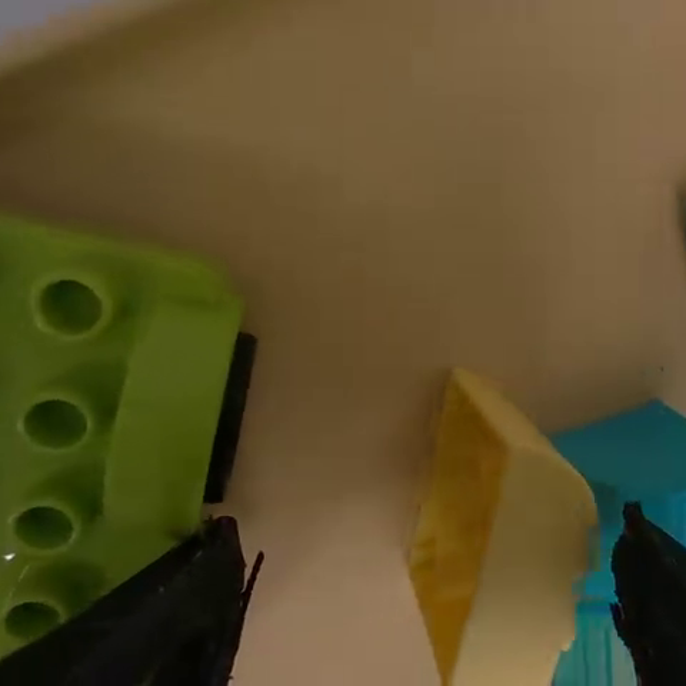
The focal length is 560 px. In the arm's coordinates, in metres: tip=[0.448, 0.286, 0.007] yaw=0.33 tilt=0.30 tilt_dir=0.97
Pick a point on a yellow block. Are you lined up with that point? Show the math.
Yellow block: pixel (518, 550)
Where the gripper would land: (425, 548)
Error right in the picture ~ 0.011 m
Error up in the picture ~ 0.007 m
Picture right, in the arm's axes = (cos(yaw), sin(yaw)) = (cos(0.33), sin(0.33)) = (0.946, 0.324)
Picture up, in the arm's axes = (-sin(yaw), cos(yaw)) = (-0.324, 0.946)
Move = error right * picture right + error up * picture up = 0.011 * (0.946, 0.324) + 0.007 * (-0.324, 0.946) = (0.008, 0.010) m
New position = tip + move = (0.448, 0.286) + (0.008, 0.010) = (0.456, 0.296) m
Distance to move = sqrt(0.008**2 + 0.010**2) = 0.013 m
Lined up (within 0.02 m)? 0.013 < 0.02, so yes
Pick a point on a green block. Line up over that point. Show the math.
Green block: pixel (170, 416)
Where the gripper would land: (425, 548)
Error right in the picture ~ -0.037 m
Error up in the picture ~ 0.030 m
Picture right, in the arm's axes = (cos(yaw), sin(yaw)) = (cos(0.33), sin(0.33)) = (0.946, 0.324)
Picture up, in the arm's axes = (-sin(yaw), cos(yaw)) = (-0.324, 0.946)
Move = error right * picture right + error up * picture up = -0.037 * (0.946, 0.324) + 0.030 * (-0.324, 0.946) = (-0.045, 0.016) m
New position = tip + move = (0.448, 0.286) + (-0.045, 0.016) = (0.403, 0.302) m
Distance to move = sqrt((-0.045)**2 + 0.016**2) = 0.048 m
Lined up before moving (within 0.02 m)? 0.048 >= 0.02, so no
